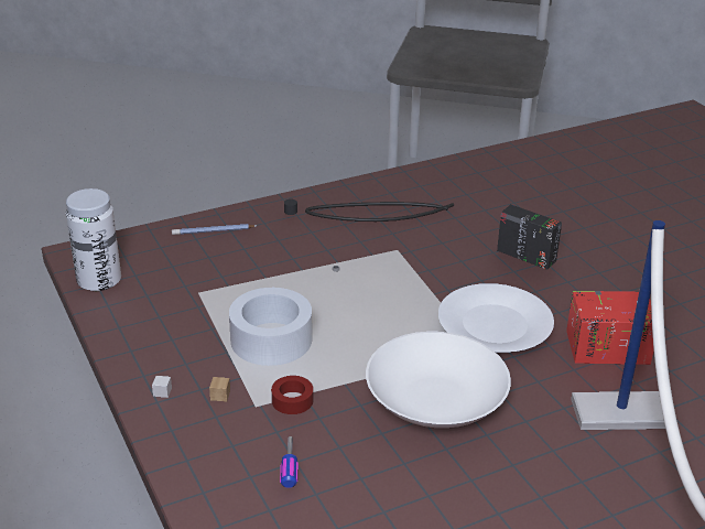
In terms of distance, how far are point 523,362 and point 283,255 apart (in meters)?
0.413

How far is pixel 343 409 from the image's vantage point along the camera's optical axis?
4.302 ft

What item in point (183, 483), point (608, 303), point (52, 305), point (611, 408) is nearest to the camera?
point (183, 483)

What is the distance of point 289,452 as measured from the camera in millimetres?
1229

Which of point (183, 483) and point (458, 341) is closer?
point (183, 483)

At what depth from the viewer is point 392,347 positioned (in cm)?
136.3

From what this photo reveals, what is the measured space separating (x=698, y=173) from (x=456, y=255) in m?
0.517

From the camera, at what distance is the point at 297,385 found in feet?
4.359

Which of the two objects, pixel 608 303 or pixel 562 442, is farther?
pixel 608 303

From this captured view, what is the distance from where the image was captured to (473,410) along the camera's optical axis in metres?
1.304

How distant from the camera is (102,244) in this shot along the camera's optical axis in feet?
4.823

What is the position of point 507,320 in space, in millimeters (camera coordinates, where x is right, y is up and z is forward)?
(214, -77, 1464)

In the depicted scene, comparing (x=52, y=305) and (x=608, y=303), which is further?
(x=52, y=305)

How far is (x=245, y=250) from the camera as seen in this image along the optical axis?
5.277 feet

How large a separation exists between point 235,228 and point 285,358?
340mm

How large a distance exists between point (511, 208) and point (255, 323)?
0.429m

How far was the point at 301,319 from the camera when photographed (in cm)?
138.5

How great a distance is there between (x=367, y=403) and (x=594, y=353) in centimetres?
30.9

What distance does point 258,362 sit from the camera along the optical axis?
1.379 meters

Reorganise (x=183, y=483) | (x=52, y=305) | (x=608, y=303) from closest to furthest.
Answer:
(x=183, y=483) → (x=608, y=303) → (x=52, y=305)

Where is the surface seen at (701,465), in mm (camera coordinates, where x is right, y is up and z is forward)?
(408, -235, 1239)

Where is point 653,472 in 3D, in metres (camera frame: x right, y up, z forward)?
(0.349, -0.241, 1.229)

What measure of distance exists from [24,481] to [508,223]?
4.307 ft
